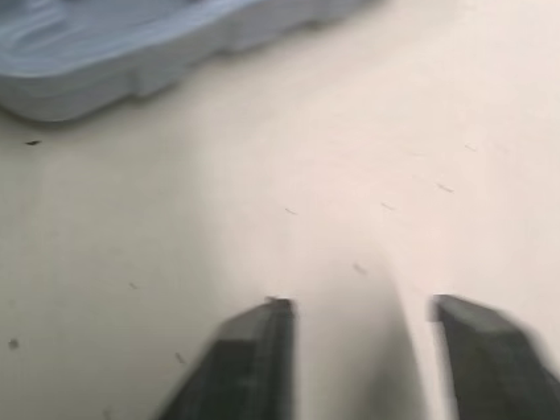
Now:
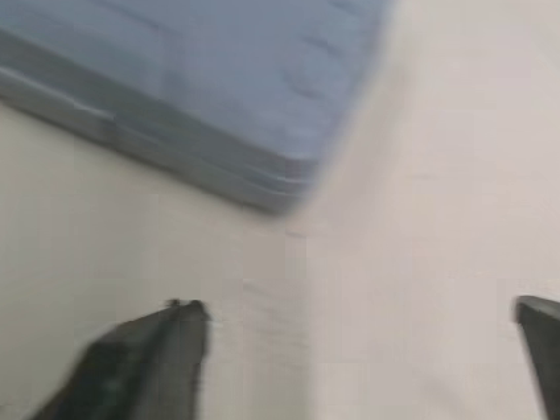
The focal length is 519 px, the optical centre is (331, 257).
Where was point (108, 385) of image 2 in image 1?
on the gripper
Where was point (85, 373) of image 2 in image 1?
on the gripper
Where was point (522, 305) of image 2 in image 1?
on the gripper
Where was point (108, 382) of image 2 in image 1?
on the gripper
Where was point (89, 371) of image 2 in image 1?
on the gripper
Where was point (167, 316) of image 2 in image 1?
on the gripper
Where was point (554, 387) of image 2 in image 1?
on the gripper
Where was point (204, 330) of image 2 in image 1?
on the gripper
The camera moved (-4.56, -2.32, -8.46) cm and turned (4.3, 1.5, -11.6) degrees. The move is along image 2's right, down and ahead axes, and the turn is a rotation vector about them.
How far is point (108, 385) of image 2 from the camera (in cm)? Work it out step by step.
In image 1: it moves with the camera, so can't triangulate
Depth ~ 6.3 cm
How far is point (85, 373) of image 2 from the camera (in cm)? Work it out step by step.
In image 1: it moves with the camera, so can't triangulate
Depth ~ 6.6 cm
